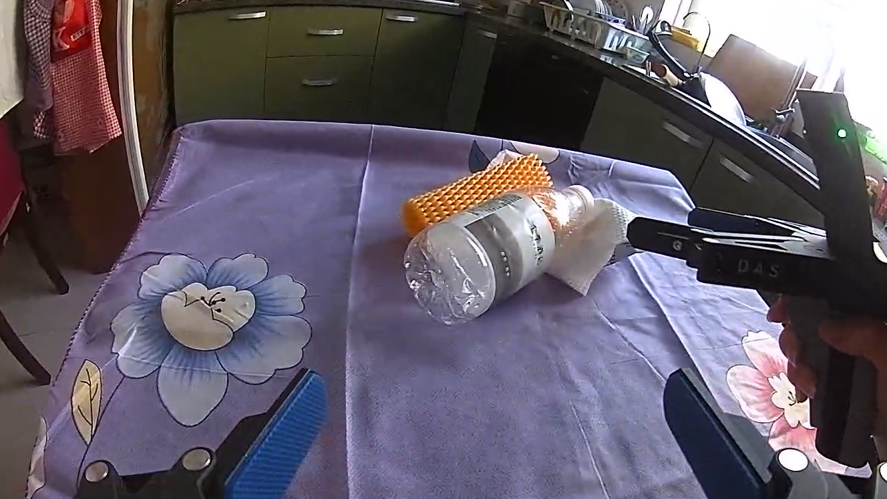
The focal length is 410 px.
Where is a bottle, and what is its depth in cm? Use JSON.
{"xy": [469, 260], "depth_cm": 24.9}
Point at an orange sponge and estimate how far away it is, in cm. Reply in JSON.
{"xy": [439, 204], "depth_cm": 31.6}
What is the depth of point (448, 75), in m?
1.808
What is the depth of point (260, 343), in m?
0.215
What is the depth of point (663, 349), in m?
0.298
